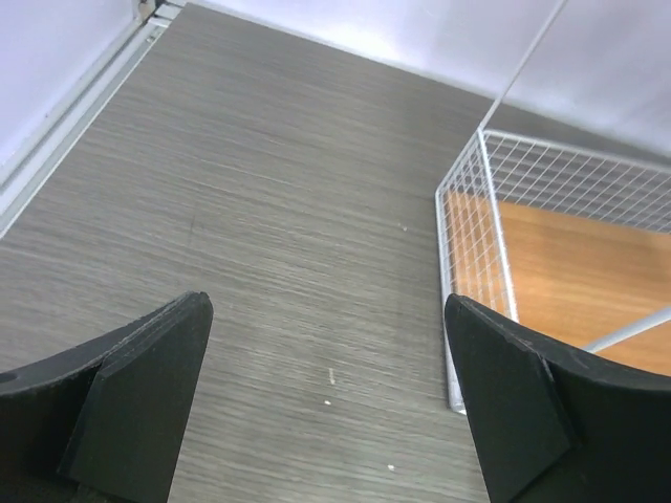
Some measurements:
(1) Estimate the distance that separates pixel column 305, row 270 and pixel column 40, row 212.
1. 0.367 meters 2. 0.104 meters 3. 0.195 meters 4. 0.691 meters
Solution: 3. 0.195 meters
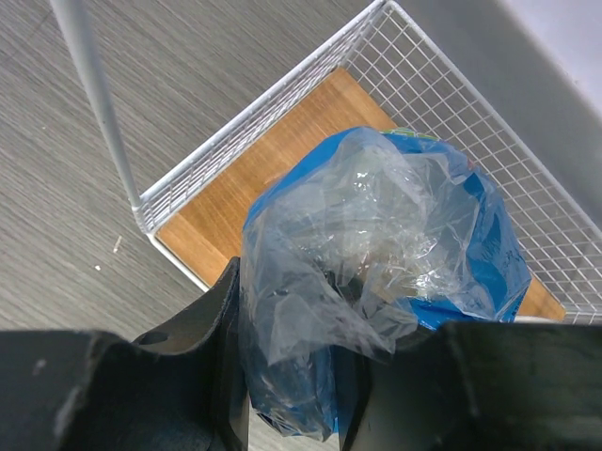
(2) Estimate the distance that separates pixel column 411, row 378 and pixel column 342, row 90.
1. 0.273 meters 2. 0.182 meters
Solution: 1. 0.273 meters
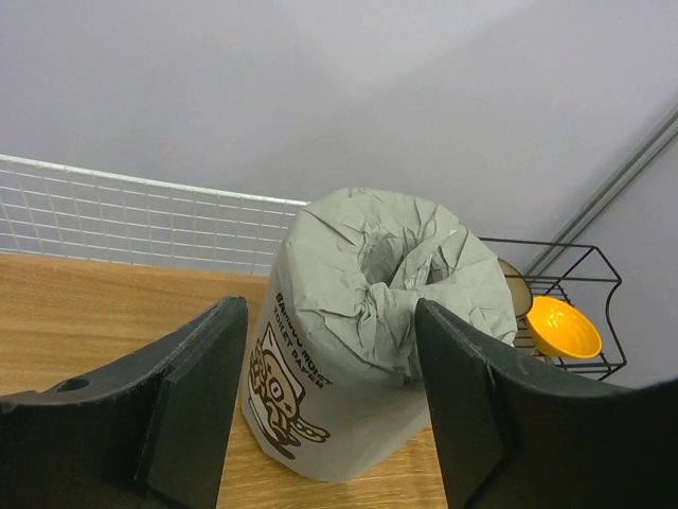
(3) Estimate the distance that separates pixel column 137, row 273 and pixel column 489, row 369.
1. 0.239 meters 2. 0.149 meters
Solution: 1. 0.239 meters
